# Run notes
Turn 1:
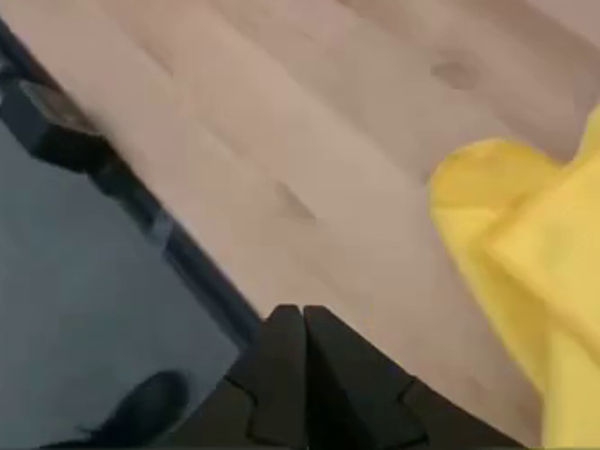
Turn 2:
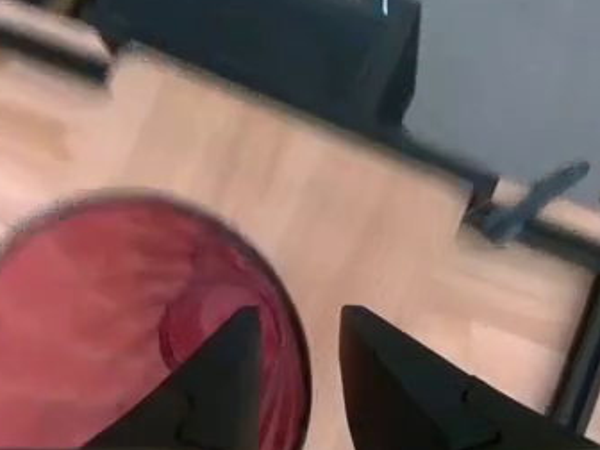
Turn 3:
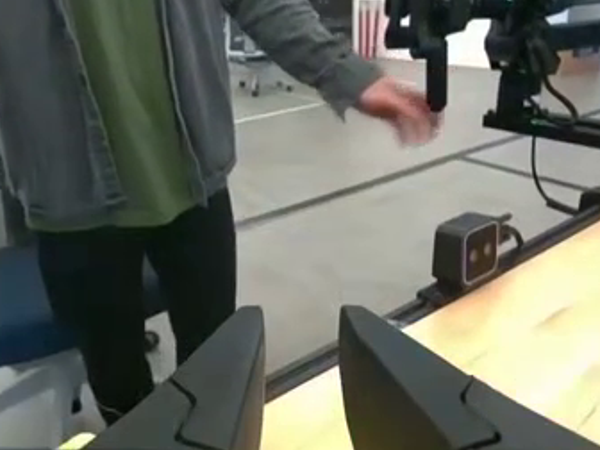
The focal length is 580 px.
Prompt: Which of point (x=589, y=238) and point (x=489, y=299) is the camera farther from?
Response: Point (x=589, y=238)

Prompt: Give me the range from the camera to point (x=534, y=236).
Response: About 21.7 inches

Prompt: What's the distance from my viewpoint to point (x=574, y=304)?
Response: About 17.5 inches

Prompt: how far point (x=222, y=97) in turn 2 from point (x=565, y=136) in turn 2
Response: About 51.1 inches

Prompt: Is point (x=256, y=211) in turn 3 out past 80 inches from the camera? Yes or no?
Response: Yes

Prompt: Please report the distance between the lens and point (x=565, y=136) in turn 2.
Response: About 55.6 inches

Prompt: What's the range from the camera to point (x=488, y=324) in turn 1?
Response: About 10.6 inches

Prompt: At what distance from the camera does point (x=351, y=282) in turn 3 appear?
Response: About 88.2 inches

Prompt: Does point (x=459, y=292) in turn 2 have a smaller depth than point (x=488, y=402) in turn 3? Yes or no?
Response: No

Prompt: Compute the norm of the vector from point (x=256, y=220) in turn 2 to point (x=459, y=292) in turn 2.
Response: About 8.3 inches

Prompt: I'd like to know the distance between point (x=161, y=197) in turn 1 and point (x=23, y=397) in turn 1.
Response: About 52.9 inches

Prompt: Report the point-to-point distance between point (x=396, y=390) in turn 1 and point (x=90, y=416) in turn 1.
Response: About 57.2 inches

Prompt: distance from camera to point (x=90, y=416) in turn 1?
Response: About 53.4 inches

